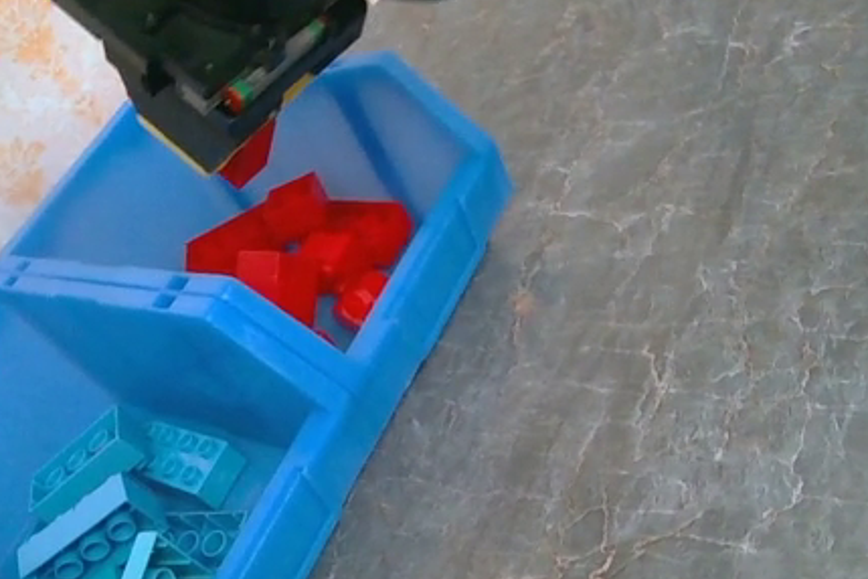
[request] I need the width of the small red lego @ (296, 209). Answer in a sentence.
[reply] In reality, the small red lego @ (296, 209) is 40 mm wide.
[request] Which is nearer in depth, the small red lego @ (296, 209) or the blue lego @ (112, 446)? Answer in a sentence.
[reply] Comparing the small red lego @ (296, 209) and the blue lego @ (112, 446), the smaller distance from the camera belongs to the blue lego.
